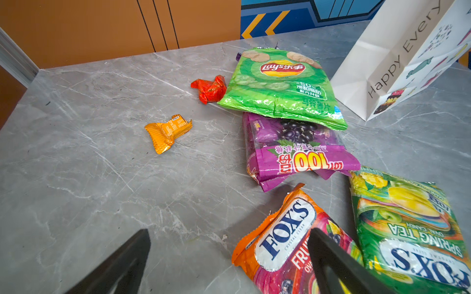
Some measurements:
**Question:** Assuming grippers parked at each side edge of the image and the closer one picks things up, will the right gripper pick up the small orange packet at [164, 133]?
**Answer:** no

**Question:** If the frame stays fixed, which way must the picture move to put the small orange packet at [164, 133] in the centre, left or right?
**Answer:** right

